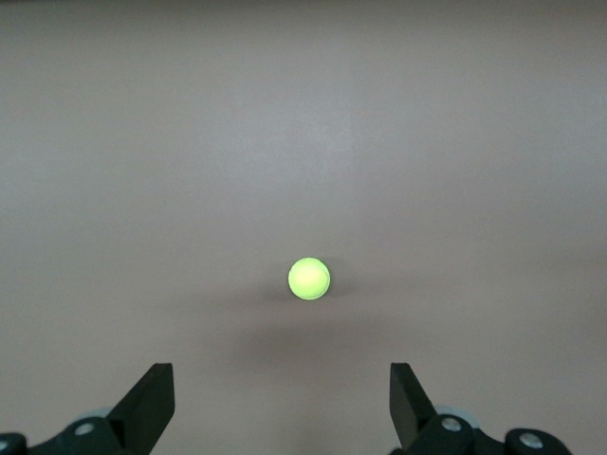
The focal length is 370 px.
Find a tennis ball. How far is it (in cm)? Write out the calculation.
Location: (309, 280)
Edge pixels: (309, 257), (309, 300)
Apparent span = 300 - 257 = 43 px
Real span ≈ 6.4 cm
Depth = focal length * real span / apparent span = 370 * 6.4 / 43 = 55.1 cm
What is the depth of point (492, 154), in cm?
56.0
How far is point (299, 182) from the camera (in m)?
0.57
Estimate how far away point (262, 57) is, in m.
0.55
